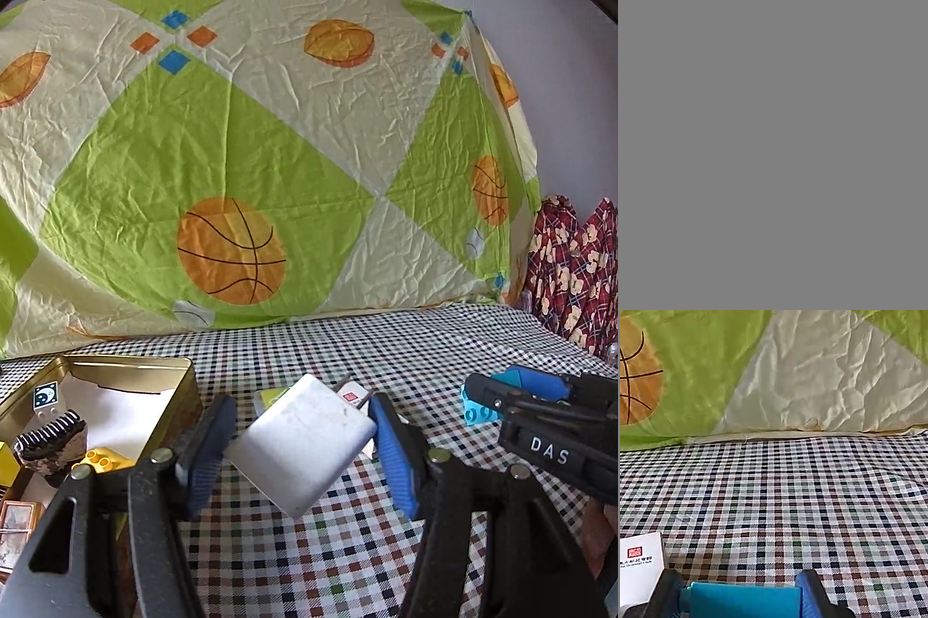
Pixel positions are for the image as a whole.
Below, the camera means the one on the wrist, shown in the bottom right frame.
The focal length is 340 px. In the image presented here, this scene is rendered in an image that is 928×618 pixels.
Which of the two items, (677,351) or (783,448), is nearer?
(677,351)

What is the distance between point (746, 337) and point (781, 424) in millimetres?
123

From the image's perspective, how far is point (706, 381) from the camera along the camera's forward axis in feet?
1.272

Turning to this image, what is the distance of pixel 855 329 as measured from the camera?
38.6 centimetres

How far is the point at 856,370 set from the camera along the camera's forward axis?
40.7 centimetres

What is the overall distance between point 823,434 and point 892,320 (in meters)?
0.179

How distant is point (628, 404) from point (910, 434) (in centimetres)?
38.2

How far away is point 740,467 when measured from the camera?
38.1 centimetres

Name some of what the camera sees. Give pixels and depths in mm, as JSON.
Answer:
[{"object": "white box", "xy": [633, 571], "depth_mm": 192}, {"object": "checkered cloth", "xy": [923, 531], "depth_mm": 268}]

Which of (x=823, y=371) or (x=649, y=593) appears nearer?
(x=649, y=593)

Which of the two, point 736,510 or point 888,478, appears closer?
point 736,510

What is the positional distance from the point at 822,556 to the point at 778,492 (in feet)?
0.338

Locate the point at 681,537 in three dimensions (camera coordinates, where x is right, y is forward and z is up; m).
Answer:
(-0.077, 0.267, -0.061)

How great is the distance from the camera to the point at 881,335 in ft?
1.286

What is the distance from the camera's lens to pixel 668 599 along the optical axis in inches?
3.70

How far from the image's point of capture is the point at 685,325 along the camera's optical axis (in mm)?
356

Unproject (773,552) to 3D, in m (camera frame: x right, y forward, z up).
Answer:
(0.000, 0.247, -0.067)

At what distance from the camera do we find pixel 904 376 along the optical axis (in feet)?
1.367
